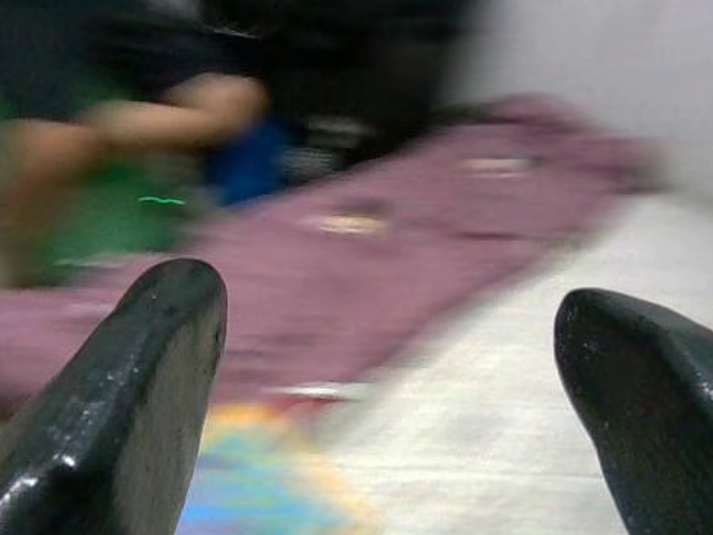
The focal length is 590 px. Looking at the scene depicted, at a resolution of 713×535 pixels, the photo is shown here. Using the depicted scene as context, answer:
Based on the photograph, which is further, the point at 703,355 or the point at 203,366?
the point at 203,366

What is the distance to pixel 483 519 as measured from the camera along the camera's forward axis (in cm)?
51.7

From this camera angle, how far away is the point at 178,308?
8.0 cm

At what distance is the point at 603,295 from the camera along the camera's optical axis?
93 mm

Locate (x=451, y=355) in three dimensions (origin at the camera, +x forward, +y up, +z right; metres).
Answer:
(0.719, -0.108, 0.114)

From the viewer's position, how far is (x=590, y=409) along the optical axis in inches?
3.63

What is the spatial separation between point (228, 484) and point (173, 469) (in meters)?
0.457

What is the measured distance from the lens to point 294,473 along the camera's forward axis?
20.50 inches

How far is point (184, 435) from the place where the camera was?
0.270ft

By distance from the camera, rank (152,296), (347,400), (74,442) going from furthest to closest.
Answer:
(347,400)
(152,296)
(74,442)

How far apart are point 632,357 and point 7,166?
106.6cm

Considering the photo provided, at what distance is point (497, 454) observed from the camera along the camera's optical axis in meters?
0.584

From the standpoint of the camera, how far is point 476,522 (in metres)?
0.513

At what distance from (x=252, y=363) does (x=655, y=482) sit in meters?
0.570

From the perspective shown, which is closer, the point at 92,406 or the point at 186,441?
the point at 92,406

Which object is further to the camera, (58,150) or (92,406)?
(58,150)

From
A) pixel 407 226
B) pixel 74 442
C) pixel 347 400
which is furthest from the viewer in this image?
pixel 407 226

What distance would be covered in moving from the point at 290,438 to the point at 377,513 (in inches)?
4.19

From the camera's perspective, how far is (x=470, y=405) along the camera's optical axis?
644 millimetres

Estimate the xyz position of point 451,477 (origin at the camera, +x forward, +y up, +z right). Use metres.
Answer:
(0.553, -0.197, 0.088)

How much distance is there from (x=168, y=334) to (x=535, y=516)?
531 mm

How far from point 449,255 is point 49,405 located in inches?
32.82

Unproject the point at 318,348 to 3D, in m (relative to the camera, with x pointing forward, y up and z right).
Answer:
(0.652, -0.090, -0.043)
